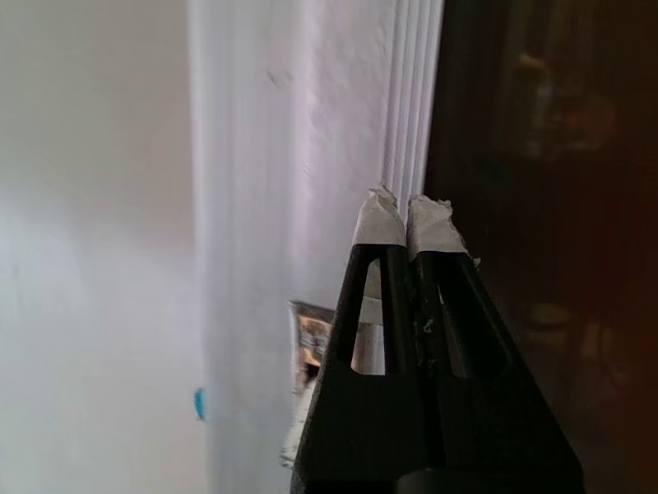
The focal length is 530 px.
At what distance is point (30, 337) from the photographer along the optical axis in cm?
63.0

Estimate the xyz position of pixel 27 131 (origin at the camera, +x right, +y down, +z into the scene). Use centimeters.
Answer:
(-28.8, -11.1, 52.1)

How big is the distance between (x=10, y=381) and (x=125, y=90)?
1.442ft

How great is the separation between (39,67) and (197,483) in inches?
17.00

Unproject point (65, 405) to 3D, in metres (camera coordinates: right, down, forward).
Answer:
(-0.306, 0.184, 0.640)

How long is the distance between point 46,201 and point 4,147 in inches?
2.75

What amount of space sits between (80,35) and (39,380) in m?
0.41

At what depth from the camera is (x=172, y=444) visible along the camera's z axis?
56.8 centimetres

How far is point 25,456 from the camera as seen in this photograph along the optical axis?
72.1cm

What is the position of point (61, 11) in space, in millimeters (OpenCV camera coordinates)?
(-224, -198, 452)

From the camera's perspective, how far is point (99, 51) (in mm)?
447

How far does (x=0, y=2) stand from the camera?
0.48m

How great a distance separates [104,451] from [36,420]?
11.4 cm

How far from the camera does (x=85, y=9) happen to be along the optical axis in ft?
1.44

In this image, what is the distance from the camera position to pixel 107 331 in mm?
560

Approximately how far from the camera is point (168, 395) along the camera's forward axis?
1.794ft

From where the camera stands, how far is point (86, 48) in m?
0.45
